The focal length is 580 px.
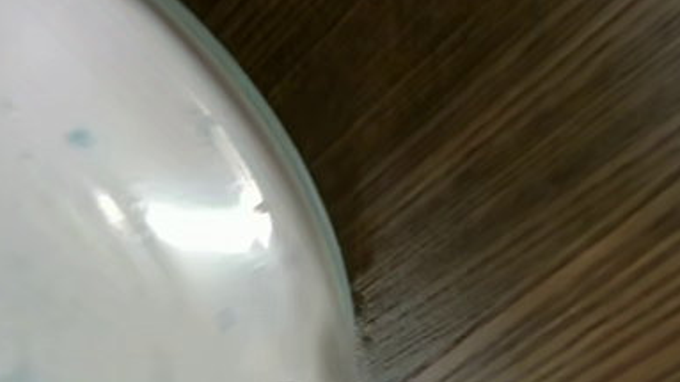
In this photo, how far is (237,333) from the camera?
5.14 inches

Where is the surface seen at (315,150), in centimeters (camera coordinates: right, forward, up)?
(-0.5, 11.8, 0.8)

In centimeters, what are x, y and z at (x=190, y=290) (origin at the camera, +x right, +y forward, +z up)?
(-3.3, 12.7, -2.2)

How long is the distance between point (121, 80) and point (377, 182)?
2.11 inches

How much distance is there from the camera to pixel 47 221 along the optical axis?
0.12m

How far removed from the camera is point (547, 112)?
0.363 feet

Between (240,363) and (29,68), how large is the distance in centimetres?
7.6

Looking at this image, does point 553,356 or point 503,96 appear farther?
point 553,356

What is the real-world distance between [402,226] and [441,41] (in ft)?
0.13

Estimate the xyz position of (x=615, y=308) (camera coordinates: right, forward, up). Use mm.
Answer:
(61, 125, -26)

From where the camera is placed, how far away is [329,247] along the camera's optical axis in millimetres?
124

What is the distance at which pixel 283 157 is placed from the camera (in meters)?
0.12

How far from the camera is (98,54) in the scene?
0.11 m

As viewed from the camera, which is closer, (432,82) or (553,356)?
(432,82)

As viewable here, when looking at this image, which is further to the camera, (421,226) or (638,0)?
(421,226)

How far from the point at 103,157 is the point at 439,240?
0.07 m

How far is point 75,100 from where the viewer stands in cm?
11.2

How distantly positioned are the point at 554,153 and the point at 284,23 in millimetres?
58

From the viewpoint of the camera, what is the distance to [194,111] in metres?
0.11

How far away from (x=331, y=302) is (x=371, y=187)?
0.03 m

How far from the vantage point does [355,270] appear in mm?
129
